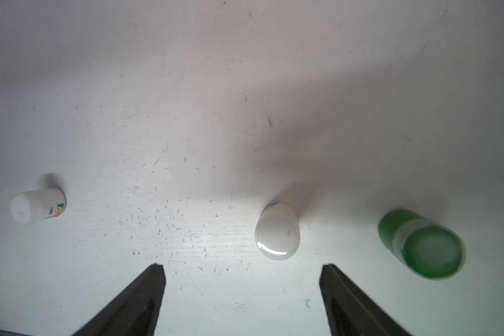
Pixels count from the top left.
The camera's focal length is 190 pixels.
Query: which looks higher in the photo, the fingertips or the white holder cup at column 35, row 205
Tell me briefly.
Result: In the photo, the white holder cup at column 35, row 205 appears higher than the fingertips.
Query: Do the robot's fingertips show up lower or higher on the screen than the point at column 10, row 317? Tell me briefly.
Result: In the shot, the robot's fingertips appear higher than the point at column 10, row 317.
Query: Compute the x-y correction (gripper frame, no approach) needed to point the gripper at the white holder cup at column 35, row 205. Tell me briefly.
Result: The gripper should go 224 mm left and 39 mm down.
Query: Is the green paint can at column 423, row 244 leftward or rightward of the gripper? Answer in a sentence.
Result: Measured against the claw, the green paint can at column 423, row 244 lies right.
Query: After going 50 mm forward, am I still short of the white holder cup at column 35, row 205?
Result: Yes.
